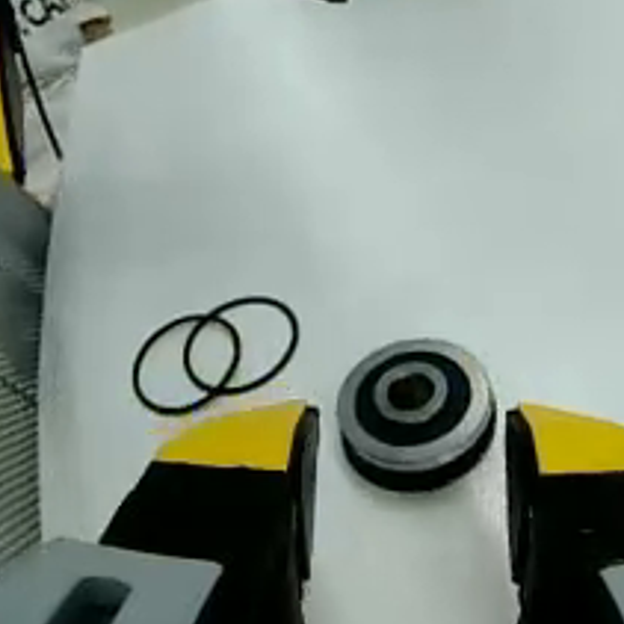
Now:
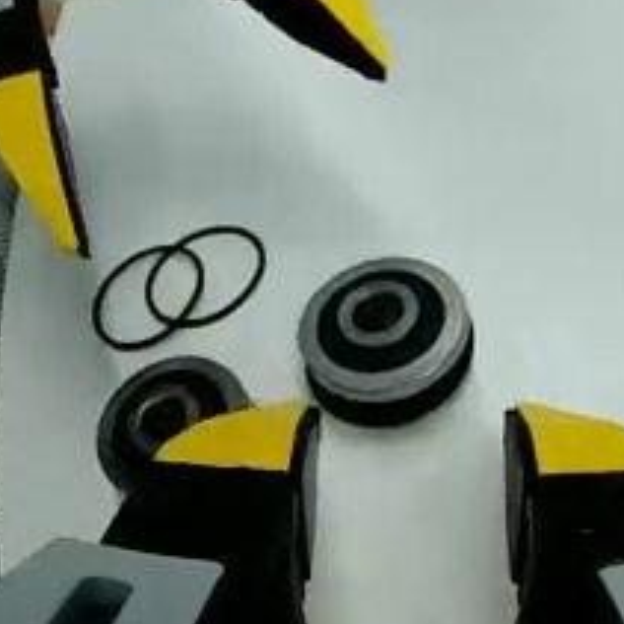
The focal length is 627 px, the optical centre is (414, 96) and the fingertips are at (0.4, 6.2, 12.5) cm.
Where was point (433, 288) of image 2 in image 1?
[459, 367]
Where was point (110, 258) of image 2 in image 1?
[146, 323]
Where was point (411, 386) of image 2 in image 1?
[440, 459]
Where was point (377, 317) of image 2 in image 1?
[409, 396]
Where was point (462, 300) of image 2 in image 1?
[485, 376]
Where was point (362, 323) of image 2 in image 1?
[396, 401]
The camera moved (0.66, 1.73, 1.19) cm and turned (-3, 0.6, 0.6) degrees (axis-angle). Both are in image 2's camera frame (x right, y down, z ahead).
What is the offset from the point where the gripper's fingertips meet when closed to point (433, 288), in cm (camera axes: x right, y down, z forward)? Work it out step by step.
Match in image 1: (459, 367)
Lens distortion: too large to triangulate
Depth by eye: about 14.7 cm
Right of the camera: about 0.5 cm
Down from the camera: about 4.7 cm
From the fingertips = (right, down, depth) - fingertips = (0.5, 4.7, 14.7) - (0.4, 6.2, 12.5) = (0.1, -1.5, 2.2) cm
Between the fingers? no
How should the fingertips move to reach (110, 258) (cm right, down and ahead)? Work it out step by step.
Match in image 1: (146, 323)
Lens distortion: large, but it has little effect on this depth
Without the rotation = (146, 323) rotated by (3, -0.6, -0.6) degrees = (145, 290)
Shift in x = 145 - 110 = 35 px
Pixels from centre = 145 - 414 = -269 px
Depth = (focal length * move right - pixels from centre * move ahead) / shift = (627 * 0.66 - (-269) * 1.19) / 35 = (413.82 - (-320.11)) / 35 = 733.93 / 35 = 21.0 cm
Right of the camera: about -11.4 cm
Down from the camera: about 6.1 cm
From the fingertips = (right, down, depth) - fingertips = (-11.4, 6.1, 21.0) - (0.4, 6.2, 12.5) = (-11.8, -0.1, 8.5) cm
Between the fingers? no
